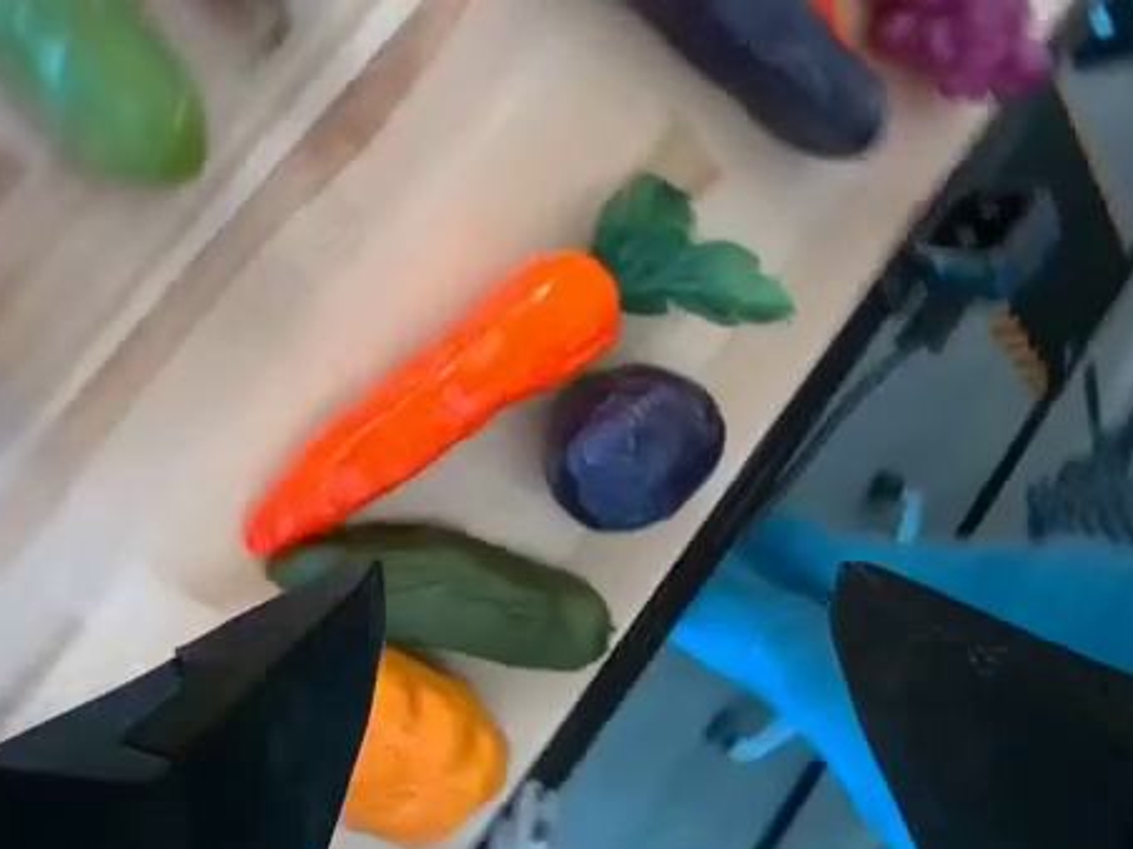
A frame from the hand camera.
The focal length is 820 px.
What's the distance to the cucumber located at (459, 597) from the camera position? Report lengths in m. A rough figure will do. 0.28
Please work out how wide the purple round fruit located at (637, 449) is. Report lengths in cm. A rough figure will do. 7
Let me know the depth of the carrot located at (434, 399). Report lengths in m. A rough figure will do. 0.23
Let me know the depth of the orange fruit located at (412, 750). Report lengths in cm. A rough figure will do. 26
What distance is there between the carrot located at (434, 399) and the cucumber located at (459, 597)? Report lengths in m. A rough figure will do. 0.08
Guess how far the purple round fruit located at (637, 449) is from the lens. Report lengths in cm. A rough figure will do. 28
